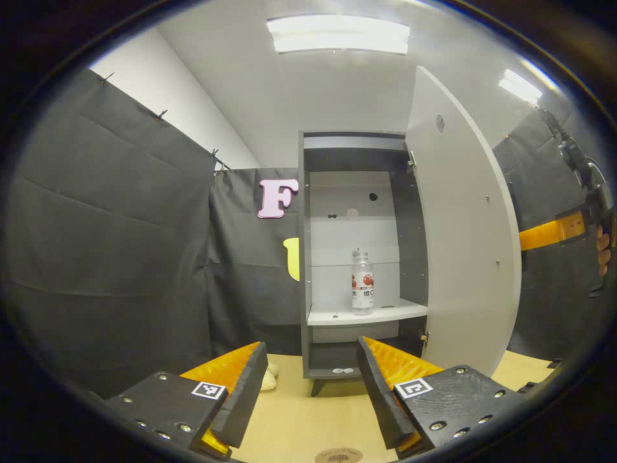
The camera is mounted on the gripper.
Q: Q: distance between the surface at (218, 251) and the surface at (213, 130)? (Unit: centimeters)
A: 199
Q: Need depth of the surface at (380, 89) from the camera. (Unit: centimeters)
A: 183
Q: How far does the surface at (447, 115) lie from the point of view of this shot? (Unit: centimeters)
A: 34
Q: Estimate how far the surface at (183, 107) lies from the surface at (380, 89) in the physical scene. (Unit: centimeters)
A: 229
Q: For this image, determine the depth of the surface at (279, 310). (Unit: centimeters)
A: 112
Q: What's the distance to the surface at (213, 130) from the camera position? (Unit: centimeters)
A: 216
